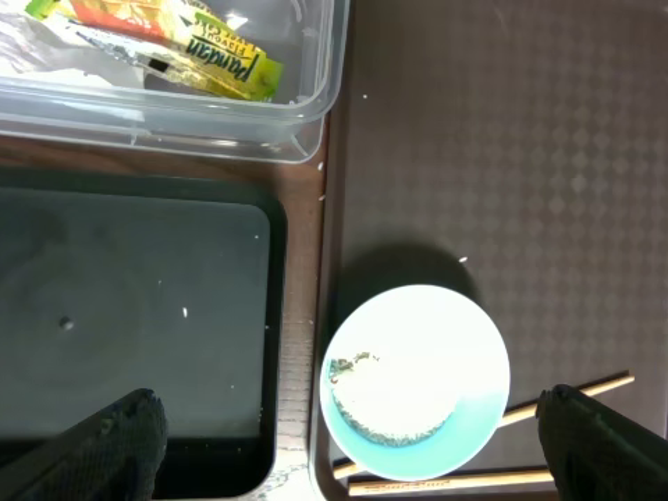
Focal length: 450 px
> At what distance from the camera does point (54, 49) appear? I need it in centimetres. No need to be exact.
Approximately 26 centimetres.
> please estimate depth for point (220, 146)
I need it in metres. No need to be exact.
It's 0.30 metres away.
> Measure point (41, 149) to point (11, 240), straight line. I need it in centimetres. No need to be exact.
approx 6 centimetres
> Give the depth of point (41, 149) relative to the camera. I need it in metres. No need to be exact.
0.29 metres from the camera.
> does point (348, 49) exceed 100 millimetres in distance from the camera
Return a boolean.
true
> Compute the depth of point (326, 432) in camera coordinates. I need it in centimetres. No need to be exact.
That's 31 centimetres.
